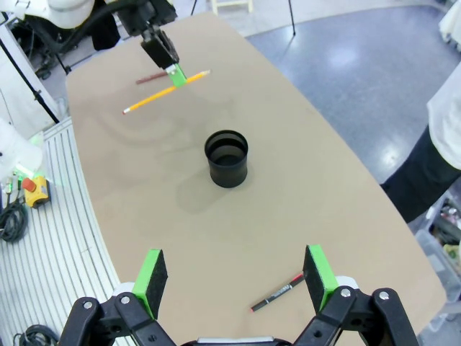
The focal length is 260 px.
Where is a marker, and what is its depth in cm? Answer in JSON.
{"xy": [284, 290], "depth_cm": 45.6}
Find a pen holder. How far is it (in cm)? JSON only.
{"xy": [226, 147], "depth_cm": 54.5}
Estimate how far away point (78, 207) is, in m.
0.70
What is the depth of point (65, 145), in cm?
79.8
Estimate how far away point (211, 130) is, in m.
0.62
